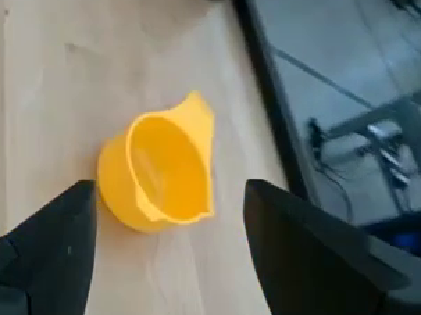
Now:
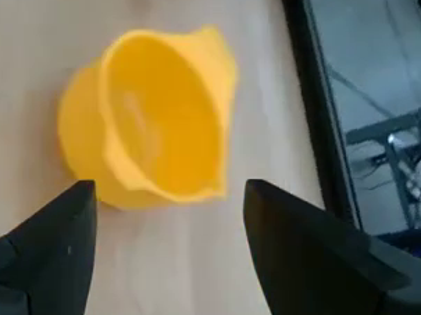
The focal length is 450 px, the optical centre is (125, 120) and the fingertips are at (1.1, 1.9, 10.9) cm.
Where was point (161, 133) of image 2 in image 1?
[167, 179]
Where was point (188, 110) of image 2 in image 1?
[182, 160]
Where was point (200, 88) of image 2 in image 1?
[189, 144]
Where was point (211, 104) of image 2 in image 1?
[197, 153]
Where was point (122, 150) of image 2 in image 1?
[144, 195]
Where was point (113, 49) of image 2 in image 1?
[132, 129]
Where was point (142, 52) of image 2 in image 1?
[150, 127]
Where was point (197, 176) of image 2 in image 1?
[194, 205]
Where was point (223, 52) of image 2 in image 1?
[203, 111]
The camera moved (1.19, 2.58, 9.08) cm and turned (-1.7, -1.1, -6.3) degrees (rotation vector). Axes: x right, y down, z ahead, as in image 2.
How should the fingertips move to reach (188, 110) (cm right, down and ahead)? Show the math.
In image 1: (182, 160)
Lens distortion: small
Without the rotation = (182, 160) rotated by (1.7, 1.1, 6.3) degrees = (187, 153)
Parallax in y = 153 − 110 = 43 px
Pixels from centre = 153 − 120 = 33 px
Depth = (focal length × move down − pixels from centre × move ahead) / parallax = (450 × 2.58 − 33 × 9.08) / 43 = (1161 − 299.64) / 43 = 861.36 / 43 = 20.0 cm
Right of the camera = (x − centre x) × depth / focal length = (188 − 125) × 20.0 / 450 = 2.8 cm
Down from the camera = (y − centre y) × depth / focal length = (110 − 120) × 20.0 / 450 = -0.4 cm
Offset = (right, down, depth) − fingertips = (2.8, -0.4, 20.0) − (1.1, 1.9, 10.9) = (1.7, -2.3, 9.1) cm
Would the fingertips close on that exact spot? no
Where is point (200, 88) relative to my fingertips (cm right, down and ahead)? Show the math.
In image 1: (189, 144)
Lens distortion: small
Without the rotation = (189, 144) rotated by (1.7, 1.1, 6.3) degrees = (195, 138)
Parallax in y = 138 − 88 = 50 px
Pixels from centre = 138 − 120 = 18 px
Depth = (focal length × move down − pixels from centre × move ahead) / parallax = (450 × 2.58 − 18 × 9.08) / 50 = (1161 − 163.44) / 50 = 997.56 / 50 = 20.0 cm
Right of the camera = (x − centre x) × depth / focal length = (200 − 125) × 20.0 / 450 = 3.3 cm
Down from the camera = (y − centre y) × depth / focal length = (88 − 120) × 20.0 / 450 = -1.4 cm
Offset = (right, down, depth) − fingertips = (3.3, -1.4, 20.0) − (1.1, 1.9, 10.9) = (2.2, -3.3, 9.1) cm
Would the fingertips close on that exact spot? no
